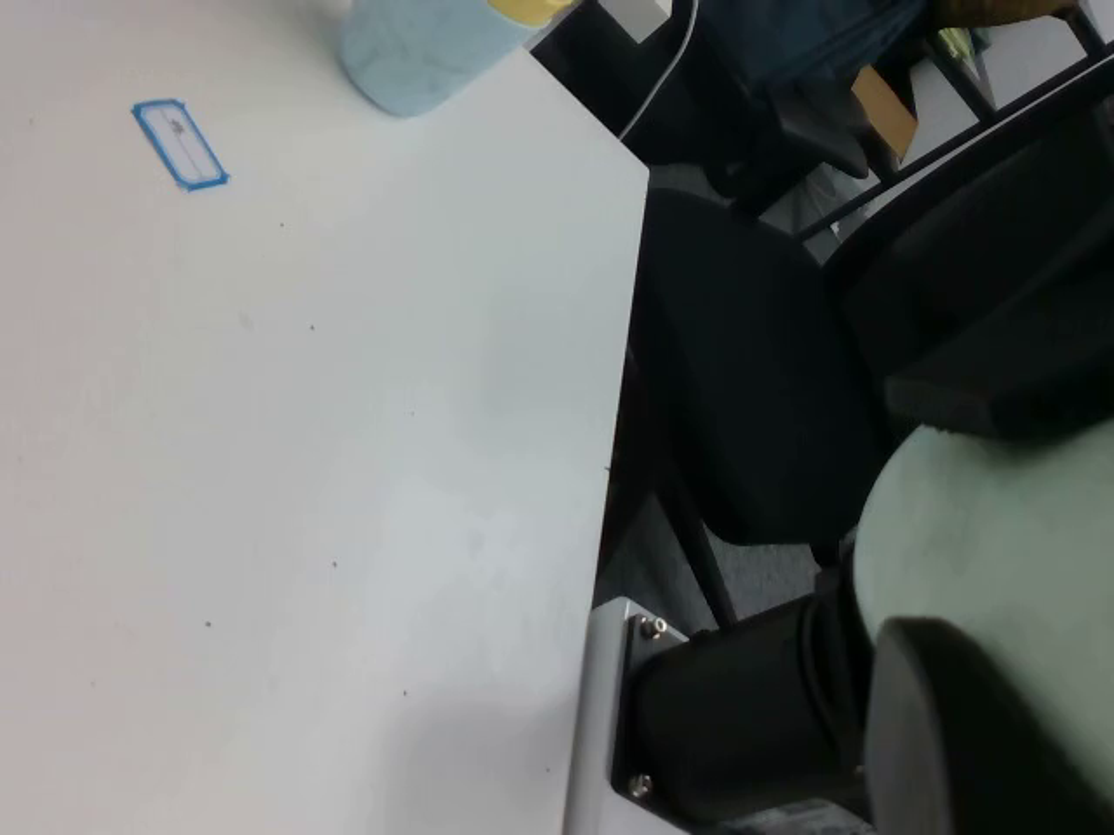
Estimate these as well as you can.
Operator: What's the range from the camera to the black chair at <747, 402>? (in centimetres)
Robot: About 127 centimetres.
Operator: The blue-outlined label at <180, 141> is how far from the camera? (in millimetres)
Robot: About 420 millimetres.
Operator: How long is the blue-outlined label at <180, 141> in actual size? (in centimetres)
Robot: About 4 centimetres.
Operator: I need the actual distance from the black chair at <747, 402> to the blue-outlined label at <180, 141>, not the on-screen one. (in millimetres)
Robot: About 934 millimetres.
